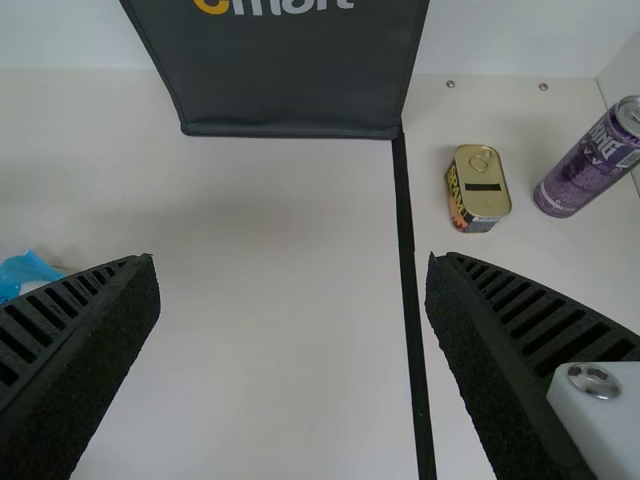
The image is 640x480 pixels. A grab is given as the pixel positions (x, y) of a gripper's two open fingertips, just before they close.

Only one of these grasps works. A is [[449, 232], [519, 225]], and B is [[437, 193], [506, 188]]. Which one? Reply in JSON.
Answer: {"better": "B", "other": "off_balance"}

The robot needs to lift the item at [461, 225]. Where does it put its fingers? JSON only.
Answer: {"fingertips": [[443, 210], [508, 220]]}

